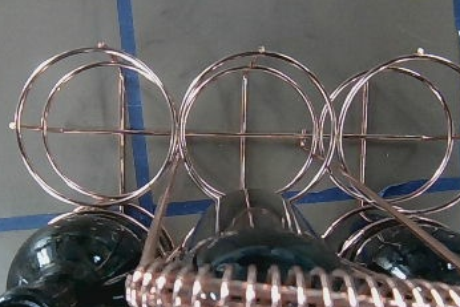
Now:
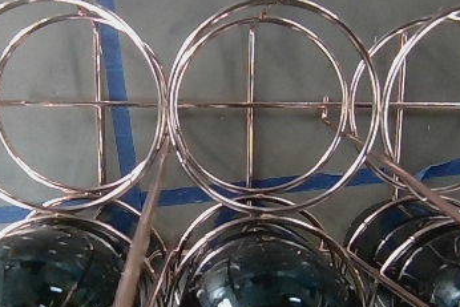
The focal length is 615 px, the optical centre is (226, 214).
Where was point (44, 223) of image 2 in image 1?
[85, 213]
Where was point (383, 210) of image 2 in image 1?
[347, 216]
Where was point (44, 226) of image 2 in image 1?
[85, 215]
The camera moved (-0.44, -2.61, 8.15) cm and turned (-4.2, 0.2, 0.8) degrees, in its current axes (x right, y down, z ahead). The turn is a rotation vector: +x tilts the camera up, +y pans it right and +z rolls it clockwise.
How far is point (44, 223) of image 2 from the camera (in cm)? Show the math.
Same point in image 1: (85, 213)
Lens distortion: small
Corrected for the turn = (85, 213) rotated by (4.2, -0.2, -0.8) degrees = (82, 170)
Parallax in y = 170 - 223 = -53 px
Pixels from centre = 170 - 214 = -44 px
Depth = (focal length * move down - pixels from centre * move ahead) / parallax = (615 * (-2.61) - (-44) * 8.15) / (-53) = (-1605.15 - (-358.6)) / (-53) = -1246.55 / (-53) = 23.5 cm
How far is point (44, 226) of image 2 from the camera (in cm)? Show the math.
Same point in image 1: (85, 215)
Lens distortion: small
Corrected for the turn = (85, 215) rotated by (4.2, -0.2, -0.8) degrees = (82, 172)
Parallax in y = 172 - 226 = -54 px
Pixels from centre = 172 - 214 = -42 px
Depth = (focal length * move down - pixels from centre * move ahead) / parallax = (615 * (-2.61) - (-42) * 8.15) / (-54) = (-1605.15 - (-342.3)) / (-54) = -1262.85 / (-54) = 23.4 cm
